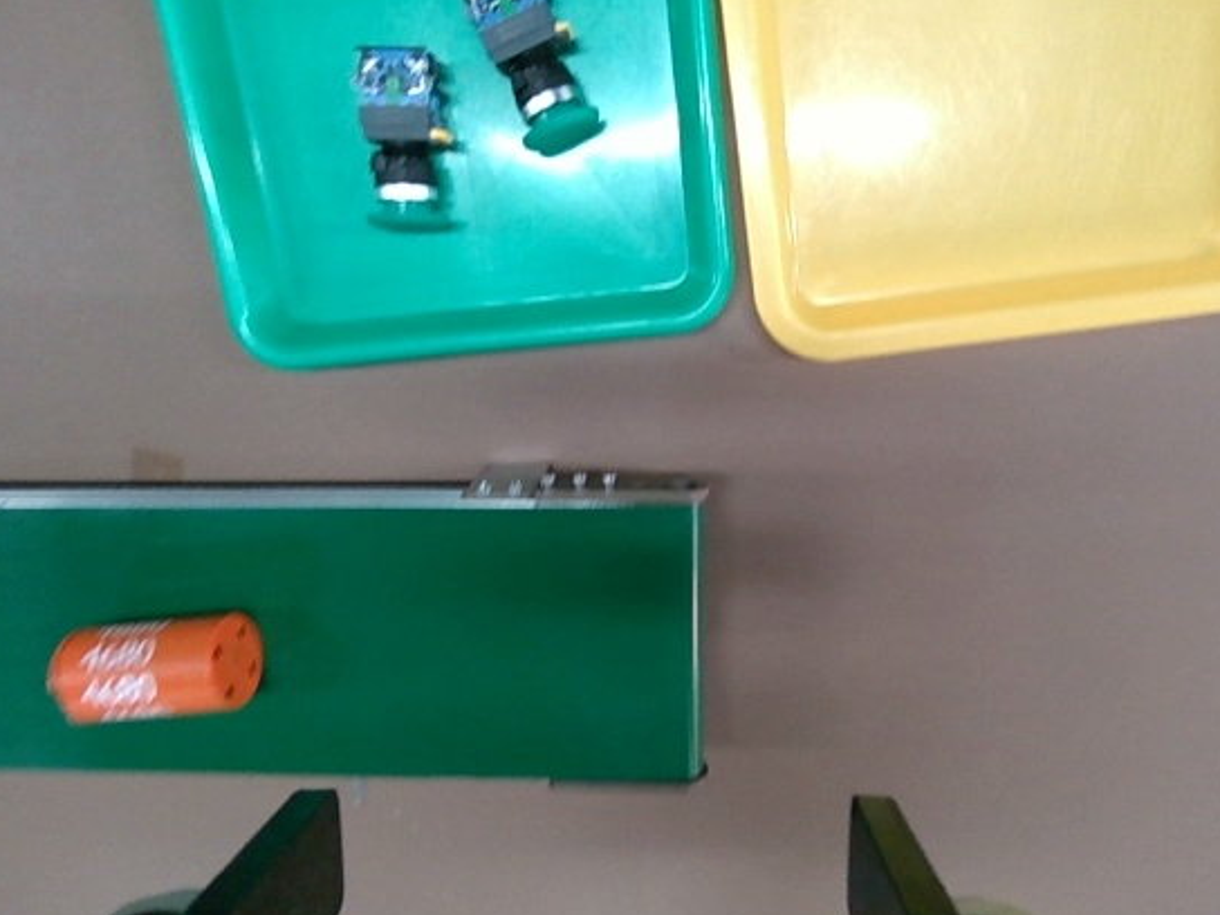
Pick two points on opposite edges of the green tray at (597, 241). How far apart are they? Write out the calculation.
Physical size ≈ 25.1 cm
Edges: (194, 166), (722, 129)
Apparent size = √((722 - 194)² + (166 - 129)²) = 529 px
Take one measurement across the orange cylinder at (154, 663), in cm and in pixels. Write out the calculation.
Physical size ≈ 4.6 cm
Edges: (151, 621), (160, 717)
Apparent size = √((160 - 151)² + (717 - 621)²) = 96 px
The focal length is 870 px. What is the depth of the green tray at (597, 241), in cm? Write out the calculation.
Depth = focal length · physical size / apparent size = 870 · 25.1 / 529 = 41.3 cm
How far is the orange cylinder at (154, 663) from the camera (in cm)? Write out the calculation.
Depth = focal length · physical size / apparent size = 870 · 4.6 / 96 = 41.7 cm
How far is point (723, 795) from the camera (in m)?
0.53
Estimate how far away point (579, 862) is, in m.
0.55
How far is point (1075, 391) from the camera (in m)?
0.45
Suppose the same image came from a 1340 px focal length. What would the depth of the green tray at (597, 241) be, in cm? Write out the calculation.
Depth = focal length · physical size / apparent size = 1340 · 25.1 / 529 = 63.6 cm
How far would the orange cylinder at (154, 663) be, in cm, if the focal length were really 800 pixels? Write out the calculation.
Depth = focal length · physical size / apparent size = 800 · 4.6 / 96 = 38.3 cm
